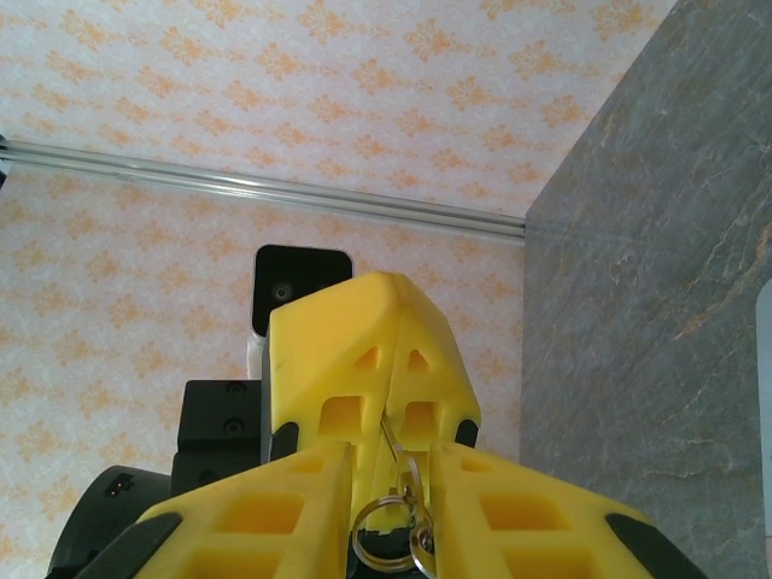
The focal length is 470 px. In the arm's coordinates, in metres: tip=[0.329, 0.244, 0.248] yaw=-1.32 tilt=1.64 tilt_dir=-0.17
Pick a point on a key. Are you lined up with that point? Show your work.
Key: pixel (387, 432)
Where the gripper would land if it went straight down: right of the picture
Error right in the picture ≈ 0.002 m
Error up in the picture ≈ 0.014 m
Picture right, in the arm's axes = (cos(yaw), sin(yaw)) = (cos(-1.32), sin(-1.32)) = (0.248, -0.969)
Picture up, in the arm's axes = (-sin(yaw), cos(yaw)) = (0.969, 0.248)
Move = error right × picture right + error up × picture up = 0.002 × (0.248, -0.969) + 0.014 × (0.969, 0.248) = (0.014, 0.002) m
Target = tip + move = (0.329, 0.244) + (0.014, 0.002) = (0.343, 0.246) m
Distance to move = √(0.014² + 0.002²) = 0.014 m
Lined up (within 0.02 m)? 0.014 < 0.02, so yes
